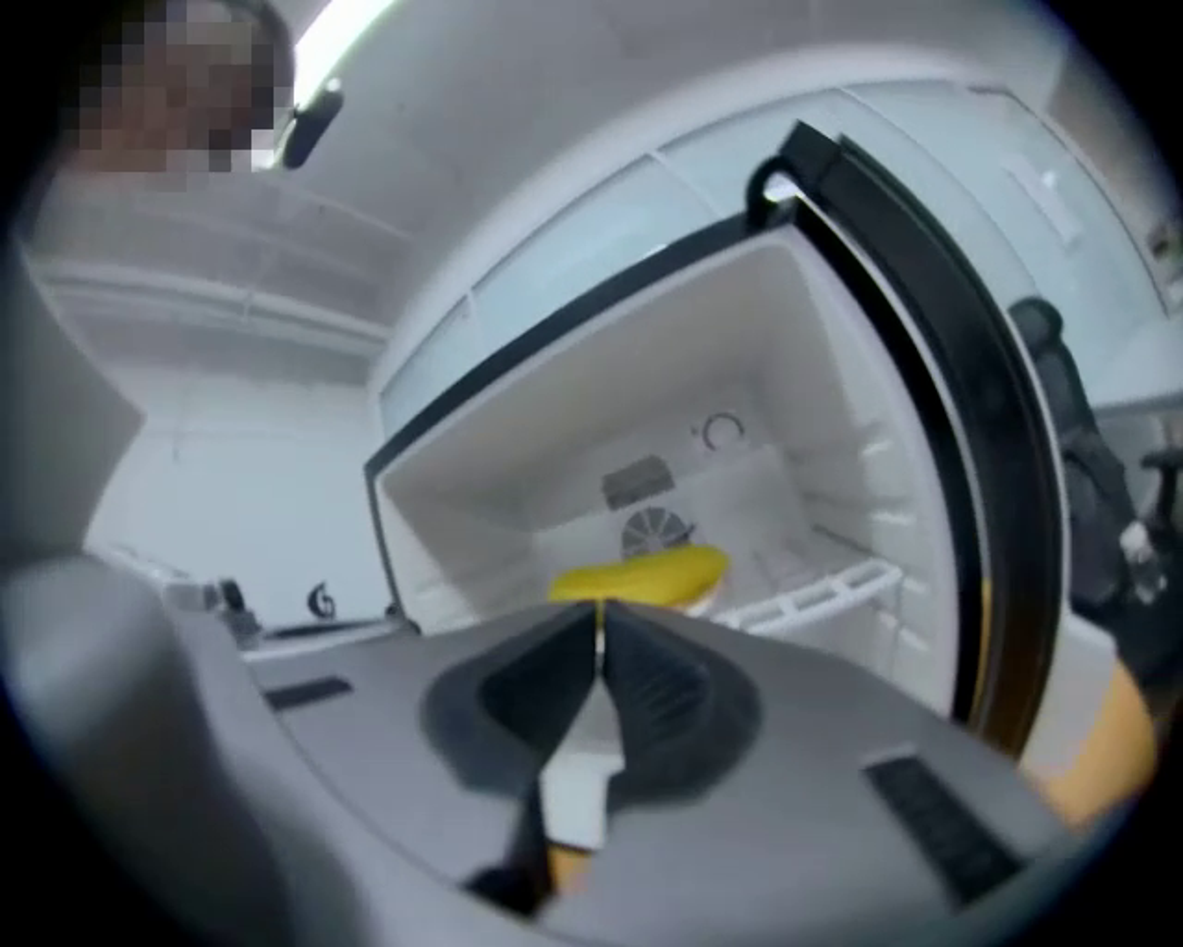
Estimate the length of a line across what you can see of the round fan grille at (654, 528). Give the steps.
Real span ≈ 7.7 cm
Opposite edges: (621, 536), (684, 522)
Span in pixels = √((684 - 621)² + (536 - 522)²) = 65 px
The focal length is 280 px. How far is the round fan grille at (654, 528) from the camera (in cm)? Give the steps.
Depth = focal length × real span / span in pixels = 280 × 7.7 / 65 = 33.2 cm
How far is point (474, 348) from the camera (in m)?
1.179
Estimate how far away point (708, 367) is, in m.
0.220
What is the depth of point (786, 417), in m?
0.210
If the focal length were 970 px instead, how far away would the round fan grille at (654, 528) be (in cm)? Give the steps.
Depth = focal length × real span / span in pixels = 970 × 7.7 / 65 = 114.9 cm
